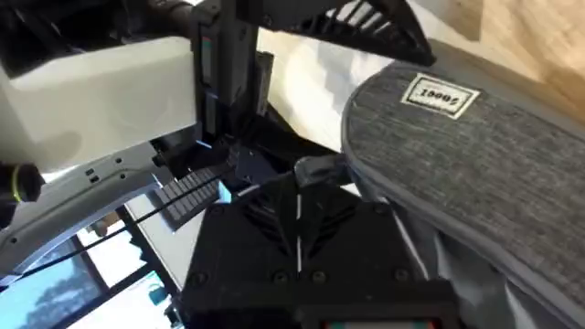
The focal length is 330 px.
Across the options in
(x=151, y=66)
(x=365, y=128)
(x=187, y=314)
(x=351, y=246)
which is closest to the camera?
(x=187, y=314)

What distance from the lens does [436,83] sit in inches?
7.53

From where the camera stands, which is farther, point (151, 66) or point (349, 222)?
point (151, 66)

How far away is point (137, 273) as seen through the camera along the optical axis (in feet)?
7.35

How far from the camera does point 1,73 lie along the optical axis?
5.65 inches

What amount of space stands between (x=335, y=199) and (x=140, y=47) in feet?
0.42

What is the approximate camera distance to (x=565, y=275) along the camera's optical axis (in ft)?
0.47

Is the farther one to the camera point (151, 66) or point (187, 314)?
point (151, 66)

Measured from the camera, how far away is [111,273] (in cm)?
221.7

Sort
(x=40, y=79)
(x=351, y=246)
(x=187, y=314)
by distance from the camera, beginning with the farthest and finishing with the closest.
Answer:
(x=40, y=79), (x=351, y=246), (x=187, y=314)

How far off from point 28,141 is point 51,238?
231 millimetres

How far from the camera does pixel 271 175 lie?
0.829 feet

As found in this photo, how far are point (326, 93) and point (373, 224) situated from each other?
8.74 inches

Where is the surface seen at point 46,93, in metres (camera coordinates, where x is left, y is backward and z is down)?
(0.114, -0.152, -0.030)

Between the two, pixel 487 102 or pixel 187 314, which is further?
pixel 487 102

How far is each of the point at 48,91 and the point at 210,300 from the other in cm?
12.5

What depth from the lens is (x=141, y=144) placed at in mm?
364

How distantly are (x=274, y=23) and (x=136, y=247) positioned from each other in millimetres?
2520

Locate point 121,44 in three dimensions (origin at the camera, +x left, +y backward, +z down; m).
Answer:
(0.101, -0.193, -0.067)

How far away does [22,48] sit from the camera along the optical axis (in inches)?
7.01

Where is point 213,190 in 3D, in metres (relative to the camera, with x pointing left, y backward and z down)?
(0.485, -1.960, 0.182)

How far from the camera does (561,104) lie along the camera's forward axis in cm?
18.0

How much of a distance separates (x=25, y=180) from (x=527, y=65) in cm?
26.6
